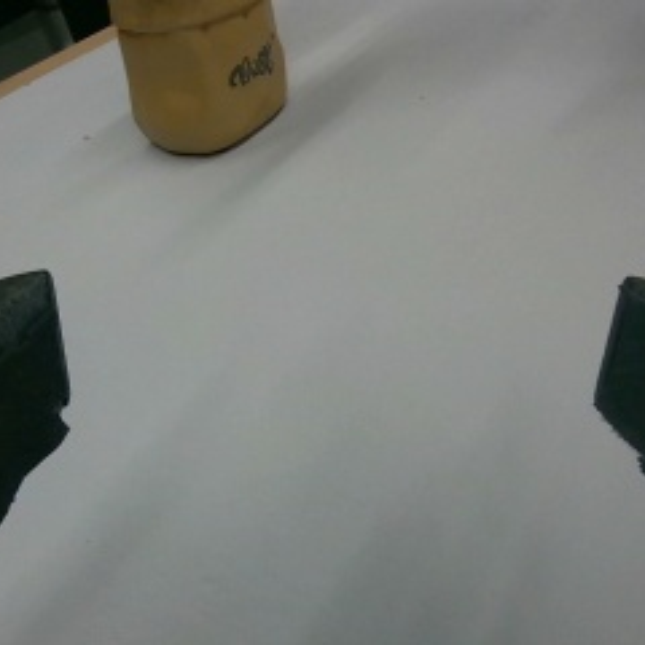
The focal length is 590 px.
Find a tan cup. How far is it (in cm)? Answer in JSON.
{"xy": [200, 47], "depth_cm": 25.9}
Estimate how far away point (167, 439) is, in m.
0.17
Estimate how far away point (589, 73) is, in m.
0.29
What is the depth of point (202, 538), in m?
0.15
